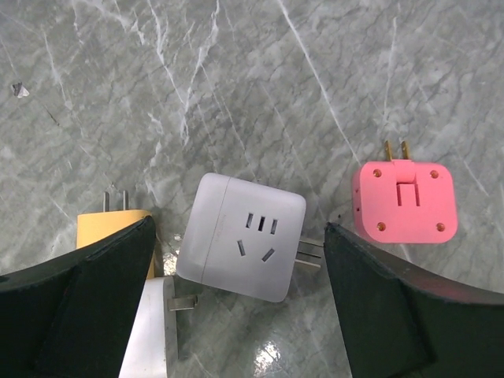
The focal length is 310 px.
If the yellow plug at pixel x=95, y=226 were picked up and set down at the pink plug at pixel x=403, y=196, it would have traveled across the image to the right.
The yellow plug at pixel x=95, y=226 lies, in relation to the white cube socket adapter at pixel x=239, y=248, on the left side of it in the image.
